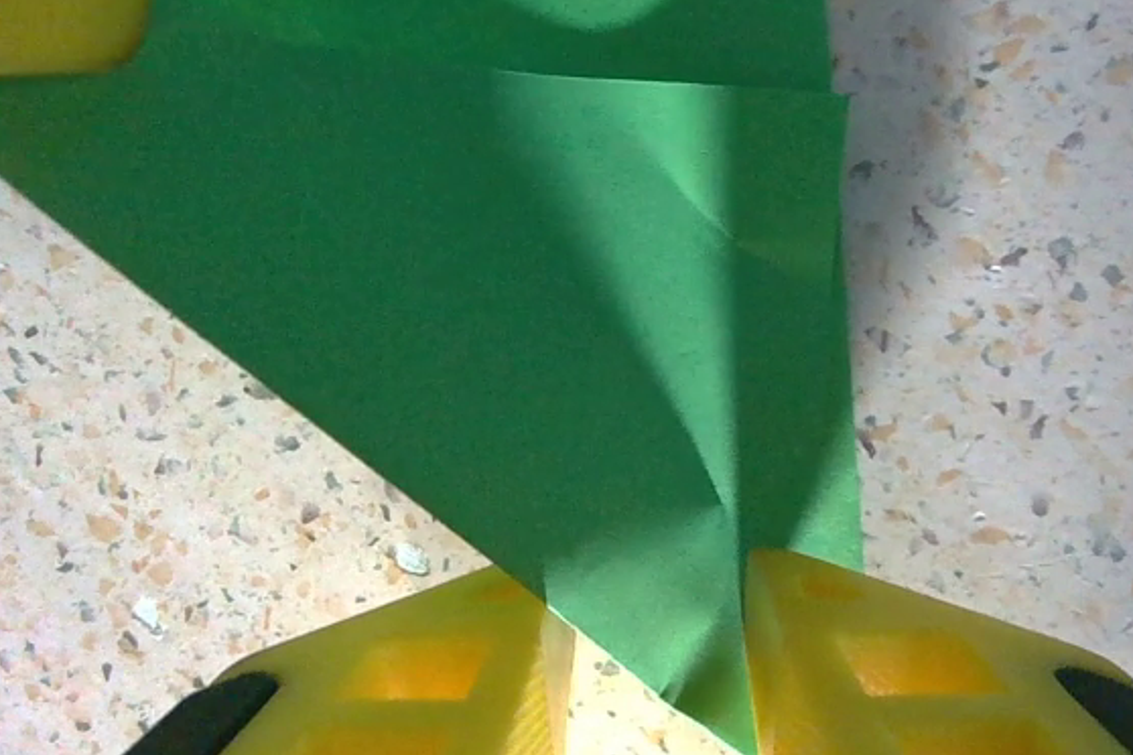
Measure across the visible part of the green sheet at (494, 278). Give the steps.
Physical span ~ 8.9 cm
Endpoints: (130, 278), (839, 278)
Apparent span = 839 - 130 = 709 px
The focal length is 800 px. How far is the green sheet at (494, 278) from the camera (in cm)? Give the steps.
Depth = focal length * physical span / apparent span = 800 * 8.9 / 709 = 10.0 cm
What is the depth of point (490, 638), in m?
0.070
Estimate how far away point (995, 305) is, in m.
0.089
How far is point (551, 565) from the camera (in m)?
0.088
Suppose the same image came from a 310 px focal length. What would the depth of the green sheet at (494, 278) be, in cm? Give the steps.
Depth = focal length * physical span / apparent span = 310 * 8.9 / 709 = 3.9 cm
